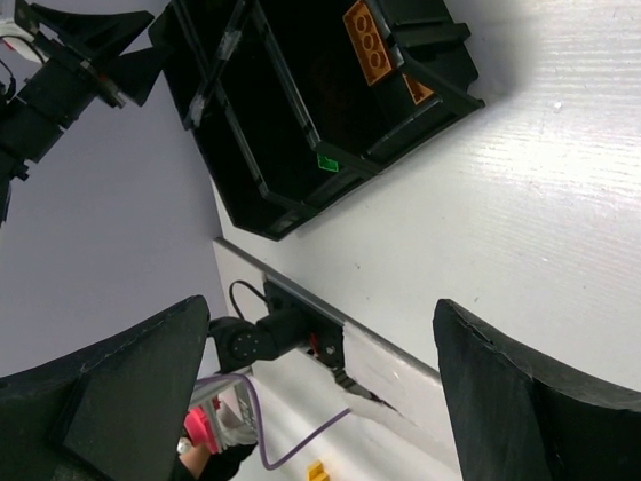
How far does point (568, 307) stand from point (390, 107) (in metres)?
0.215

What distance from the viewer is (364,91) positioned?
396mm

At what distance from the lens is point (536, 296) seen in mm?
340

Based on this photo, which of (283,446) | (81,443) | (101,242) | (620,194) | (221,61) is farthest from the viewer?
(283,446)

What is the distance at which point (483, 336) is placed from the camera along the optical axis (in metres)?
0.104

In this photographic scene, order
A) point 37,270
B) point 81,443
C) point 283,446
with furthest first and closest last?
point 283,446 → point 37,270 → point 81,443

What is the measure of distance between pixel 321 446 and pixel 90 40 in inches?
28.73

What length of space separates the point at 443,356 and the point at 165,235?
76.5 cm

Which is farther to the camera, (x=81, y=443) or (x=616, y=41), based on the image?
(x=616, y=41)

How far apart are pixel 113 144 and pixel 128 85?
0.222 meters

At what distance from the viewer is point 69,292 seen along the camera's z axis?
2.467 feet

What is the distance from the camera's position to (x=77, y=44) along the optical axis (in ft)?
1.515

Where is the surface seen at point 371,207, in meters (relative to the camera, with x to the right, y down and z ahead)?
(0.053, -0.034, 0.468)

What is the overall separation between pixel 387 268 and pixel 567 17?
0.283 metres

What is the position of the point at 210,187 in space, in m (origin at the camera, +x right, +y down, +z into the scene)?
(-0.206, -0.099, 0.849)

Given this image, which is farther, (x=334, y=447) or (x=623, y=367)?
(x=334, y=447)

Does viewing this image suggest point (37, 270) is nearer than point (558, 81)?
No

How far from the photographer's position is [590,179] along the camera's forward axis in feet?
0.912

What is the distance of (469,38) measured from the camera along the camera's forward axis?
0.314m

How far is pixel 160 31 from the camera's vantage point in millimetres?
576

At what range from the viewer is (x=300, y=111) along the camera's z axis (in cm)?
37.3

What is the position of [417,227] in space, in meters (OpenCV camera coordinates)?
(0.091, -0.012, 0.422)

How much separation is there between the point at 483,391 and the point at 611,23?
0.805 feet
